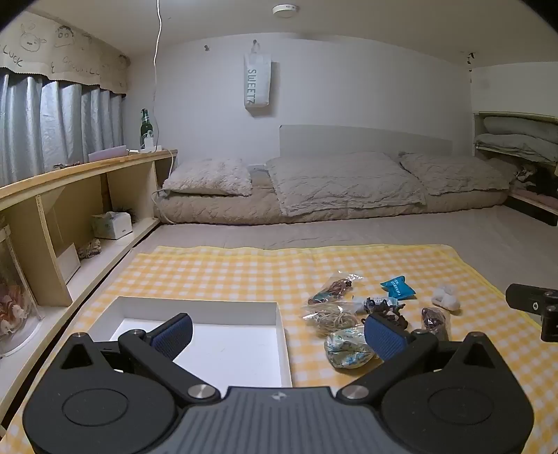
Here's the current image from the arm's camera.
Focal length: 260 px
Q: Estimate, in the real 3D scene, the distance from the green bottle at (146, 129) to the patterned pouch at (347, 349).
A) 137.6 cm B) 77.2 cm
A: A
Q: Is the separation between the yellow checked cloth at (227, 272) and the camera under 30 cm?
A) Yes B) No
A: B
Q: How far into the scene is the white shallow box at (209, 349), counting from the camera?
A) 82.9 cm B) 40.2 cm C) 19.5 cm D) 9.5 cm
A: B
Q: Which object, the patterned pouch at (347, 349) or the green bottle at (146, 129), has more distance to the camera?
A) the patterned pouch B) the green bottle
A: B
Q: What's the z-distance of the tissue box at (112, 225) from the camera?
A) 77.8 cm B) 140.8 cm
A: A
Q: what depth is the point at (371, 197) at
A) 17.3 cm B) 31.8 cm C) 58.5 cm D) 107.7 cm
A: D
